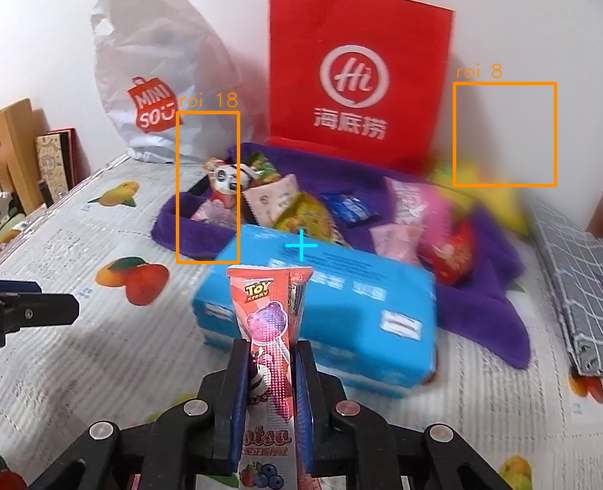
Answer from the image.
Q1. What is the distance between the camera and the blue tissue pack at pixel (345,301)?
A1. It's roughly 18.5 cm from the lens.

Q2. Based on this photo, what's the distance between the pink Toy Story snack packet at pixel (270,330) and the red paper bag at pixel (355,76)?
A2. Roughly 34.8 cm.

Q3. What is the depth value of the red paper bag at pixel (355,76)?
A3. The depth is 34.2 cm.

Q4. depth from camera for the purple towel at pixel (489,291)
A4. About 23.5 cm.

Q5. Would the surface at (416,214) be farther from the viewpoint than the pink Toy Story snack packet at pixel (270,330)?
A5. Yep.

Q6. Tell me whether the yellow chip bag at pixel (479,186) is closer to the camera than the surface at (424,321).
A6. Nope.

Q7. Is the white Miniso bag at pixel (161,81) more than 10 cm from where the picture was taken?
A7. Yep.

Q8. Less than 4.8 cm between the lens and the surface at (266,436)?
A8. Nope.

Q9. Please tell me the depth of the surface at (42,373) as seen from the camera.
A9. Depth: 16.3 cm.

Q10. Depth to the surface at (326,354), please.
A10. I'd estimate 17.6 cm.

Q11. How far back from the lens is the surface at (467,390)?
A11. Its depth is about 20.0 cm.

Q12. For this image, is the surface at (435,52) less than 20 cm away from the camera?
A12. Nope.

